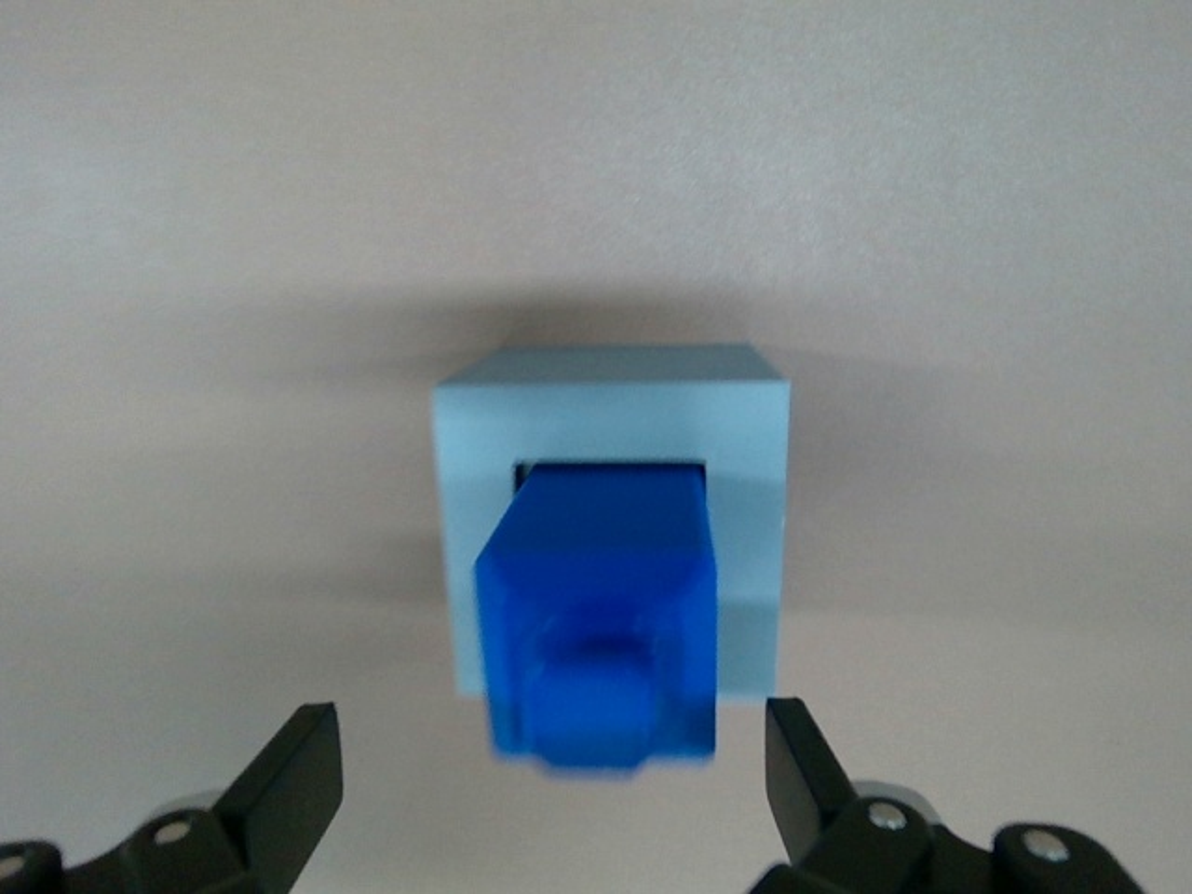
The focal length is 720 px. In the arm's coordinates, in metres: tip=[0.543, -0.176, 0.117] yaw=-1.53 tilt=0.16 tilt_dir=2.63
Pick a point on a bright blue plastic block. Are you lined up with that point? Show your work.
Bright blue plastic block: at (598, 567)
Going straight down, the gripper lands at: (559, 694)
Offset right in the image ~ 0.010 m
Offset up in the image ~ 0.035 m
Image right, in the arm's axes = (cos(yaw), sin(yaw)) = (cos(-1.53), sin(-1.53)) = (0.041, -0.999)
Image up, in the arm's axes = (-sin(yaw), cos(yaw)) = (0.999, 0.041)
Move = offset right * image right + offset up * image up = 0.010 * (0.041, -0.999) + 0.035 * (0.999, 0.041) = (0.035, -0.009) m
Target = tip + move = (0.543, -0.176) + (0.035, -0.009) = (0.578, -0.185) m
Length of the move = sqrt(0.035**2 + (-0.009)**2) = 0.036 m
Lined up (within 0.02 m)? 0.036 >= 0.02, so no
